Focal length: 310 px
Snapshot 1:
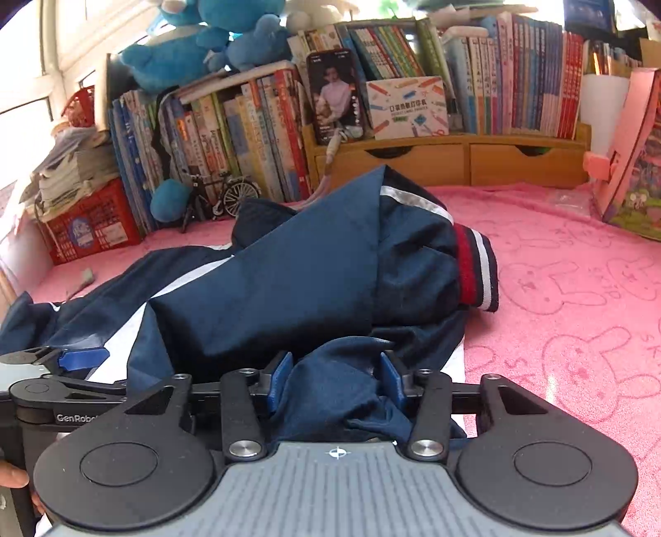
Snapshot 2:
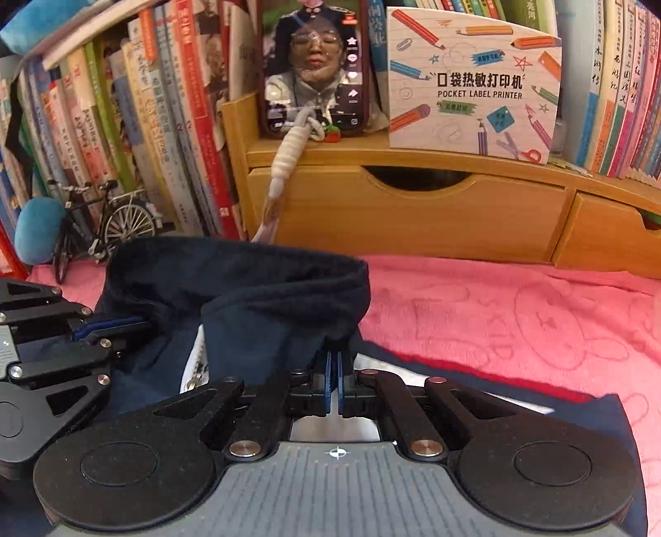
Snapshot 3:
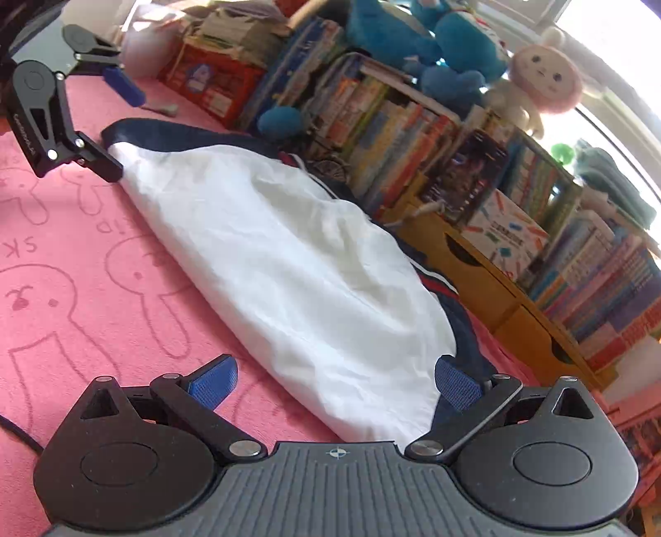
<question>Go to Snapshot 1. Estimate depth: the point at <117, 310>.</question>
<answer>0.262 m</answer>
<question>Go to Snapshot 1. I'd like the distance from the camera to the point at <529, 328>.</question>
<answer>0.197 m</answer>
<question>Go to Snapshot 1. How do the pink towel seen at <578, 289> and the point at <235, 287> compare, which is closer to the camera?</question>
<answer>the point at <235, 287></answer>
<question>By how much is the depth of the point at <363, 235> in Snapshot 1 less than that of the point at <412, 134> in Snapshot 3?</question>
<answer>0.275 m</answer>
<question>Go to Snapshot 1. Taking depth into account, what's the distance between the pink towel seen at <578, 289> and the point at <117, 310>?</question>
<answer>0.447 m</answer>
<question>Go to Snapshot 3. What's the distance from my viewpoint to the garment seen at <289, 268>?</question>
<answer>0.214 m</answer>
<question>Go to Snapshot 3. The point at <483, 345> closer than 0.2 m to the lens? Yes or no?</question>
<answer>no</answer>
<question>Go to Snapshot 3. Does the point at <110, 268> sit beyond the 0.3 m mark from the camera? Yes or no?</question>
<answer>no</answer>
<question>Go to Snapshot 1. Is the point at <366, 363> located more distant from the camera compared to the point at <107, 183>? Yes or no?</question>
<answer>no</answer>
